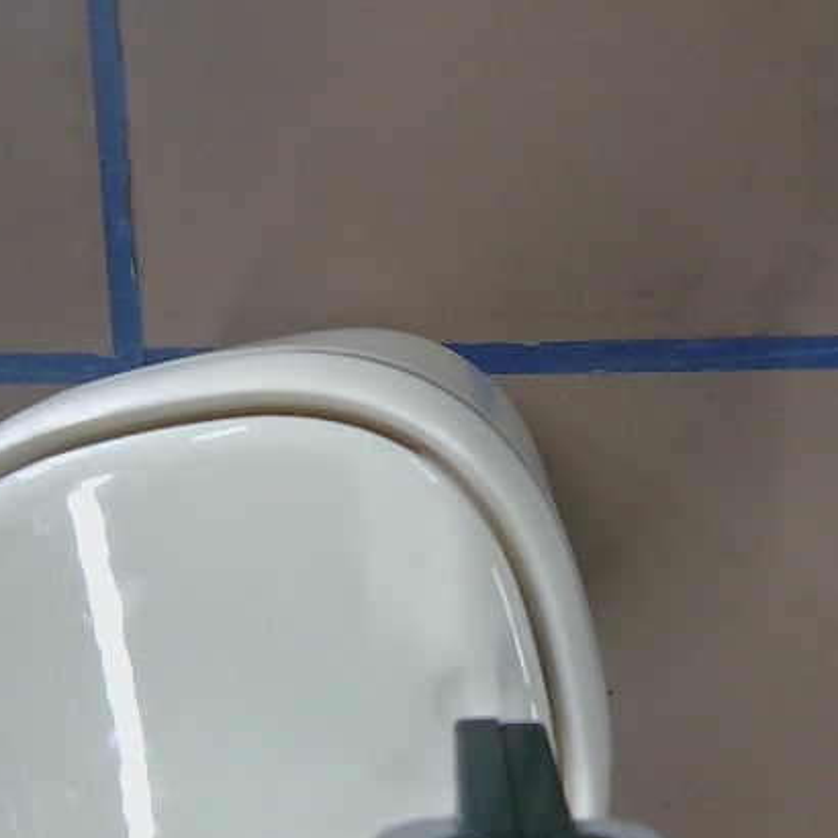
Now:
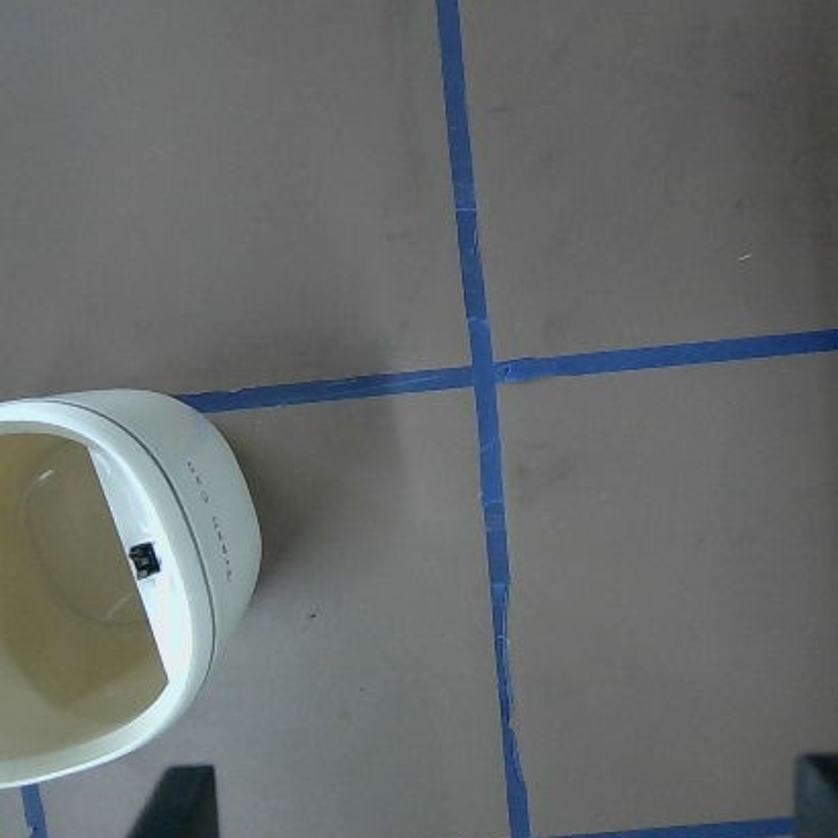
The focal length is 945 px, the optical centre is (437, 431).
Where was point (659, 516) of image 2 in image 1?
out of view
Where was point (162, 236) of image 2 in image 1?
[443, 88]
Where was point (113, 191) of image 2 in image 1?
[372, 8]
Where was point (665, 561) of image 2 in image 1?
out of view
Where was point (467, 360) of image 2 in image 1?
out of view
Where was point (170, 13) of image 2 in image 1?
out of view
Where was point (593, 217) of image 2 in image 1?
out of view
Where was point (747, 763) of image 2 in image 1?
out of view
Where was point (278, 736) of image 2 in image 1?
out of view
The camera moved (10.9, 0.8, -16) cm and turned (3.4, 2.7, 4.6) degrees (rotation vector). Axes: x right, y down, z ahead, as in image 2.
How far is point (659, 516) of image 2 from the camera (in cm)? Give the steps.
Same point in image 1: out of view, so can't triangulate
Depth ~ 45.1 cm
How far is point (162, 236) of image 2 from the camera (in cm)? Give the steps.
Same point in image 1: (443, 88)
Lens distortion: small
Without the rotation = (443, 88) rotated by (-3.4, -2.7, -4.6) degrees = (374, 152)
Disparity in x = 374 - 162 = 212 px
Pixels from centre = 374 - 437 = -63 px
Depth = (focal length * move right - pixels from centre * move ahead) / disparity = (945 * 10.9 - (-63) * (-16)) / 212 = (10300.5 - 1008) / 212 = 9292.5 / 212 = 43.8 cm
